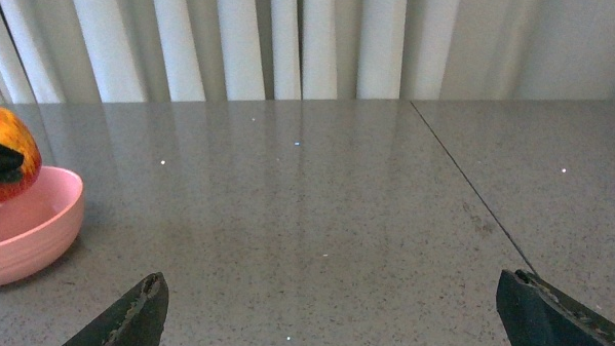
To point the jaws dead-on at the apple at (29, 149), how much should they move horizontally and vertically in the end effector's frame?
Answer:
18.9cm left / 4.8cm down
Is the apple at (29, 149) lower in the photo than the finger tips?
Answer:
No
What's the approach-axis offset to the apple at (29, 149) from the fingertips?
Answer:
About 18.4cm
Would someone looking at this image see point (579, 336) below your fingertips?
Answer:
Yes
